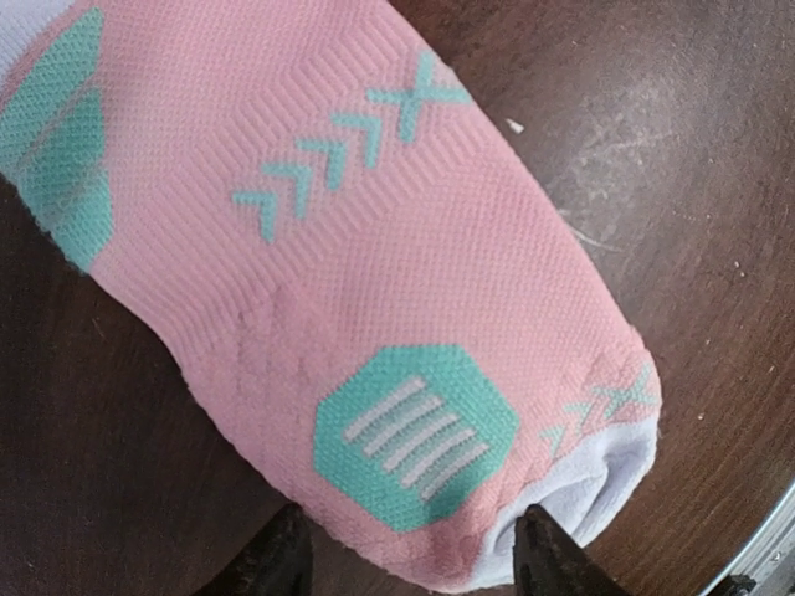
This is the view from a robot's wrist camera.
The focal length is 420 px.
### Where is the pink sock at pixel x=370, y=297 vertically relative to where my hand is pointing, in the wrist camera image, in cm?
5 up

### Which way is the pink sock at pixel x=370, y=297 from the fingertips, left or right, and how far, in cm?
1 to the left

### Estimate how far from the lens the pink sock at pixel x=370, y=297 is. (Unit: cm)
8

